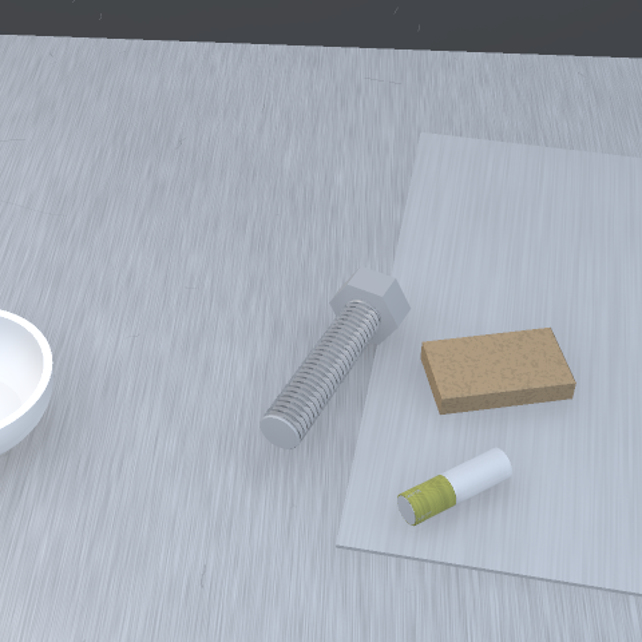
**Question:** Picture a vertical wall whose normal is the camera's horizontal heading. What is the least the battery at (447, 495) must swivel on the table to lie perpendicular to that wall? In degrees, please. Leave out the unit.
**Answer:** 57

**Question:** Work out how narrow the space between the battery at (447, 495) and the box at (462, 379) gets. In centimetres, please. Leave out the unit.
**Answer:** 3.0

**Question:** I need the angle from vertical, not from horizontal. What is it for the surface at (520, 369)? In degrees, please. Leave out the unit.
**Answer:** 90

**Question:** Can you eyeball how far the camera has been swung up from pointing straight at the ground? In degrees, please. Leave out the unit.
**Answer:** 46

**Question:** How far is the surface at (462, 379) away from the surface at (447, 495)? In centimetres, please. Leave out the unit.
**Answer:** 6.7

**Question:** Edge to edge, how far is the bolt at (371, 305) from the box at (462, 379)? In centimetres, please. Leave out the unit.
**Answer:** 1.3

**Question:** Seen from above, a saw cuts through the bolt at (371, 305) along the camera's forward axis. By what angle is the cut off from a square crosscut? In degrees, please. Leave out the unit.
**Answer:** 63

